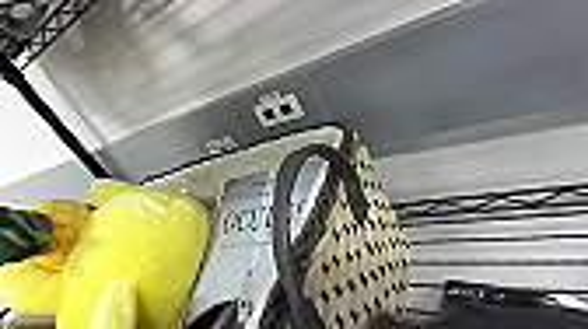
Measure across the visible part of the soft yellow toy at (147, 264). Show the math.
Actual span ≈ 12.8 cm
Edge pixels: (70, 252), (195, 273)
Span in pixels = √((195 − 70)² + (273 − 252)²) = 127 px
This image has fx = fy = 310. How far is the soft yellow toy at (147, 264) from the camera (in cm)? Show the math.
Depth = focal length × actual span ÷ span in pixels = 310 × 12.8 ÷ 127 = 31.2 cm
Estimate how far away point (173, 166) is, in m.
0.590
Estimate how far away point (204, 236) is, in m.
0.353
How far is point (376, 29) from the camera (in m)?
0.355
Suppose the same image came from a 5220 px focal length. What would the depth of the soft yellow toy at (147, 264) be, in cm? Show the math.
Depth = focal length × actual span ÷ span in pixels = 5220 × 12.8 ÷ 127 = 526.1 cm
